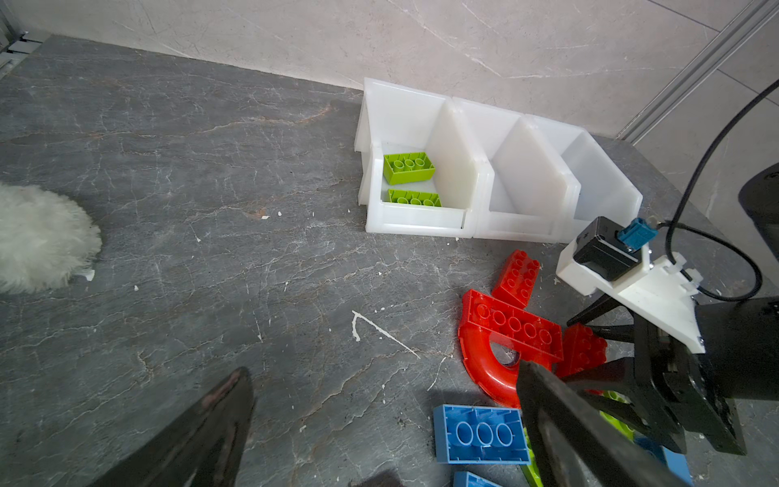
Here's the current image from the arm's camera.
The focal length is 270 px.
Would carrying the lime green brick at (407, 168) to the blue lego at (480, 435) move it farther from the camera or closer to the camera? Answer: closer
Considering only vertical motion in the image, which direction moves the gripper toward the blue lego at (480, 435)? Answer: down
Are the fingertips left or right of the lime green brick at (407, 168) from this viewpoint? Answer: left
Which way do you shift the gripper sideways to narrow the gap between it and the blue lego at (480, 435)? Answer: right
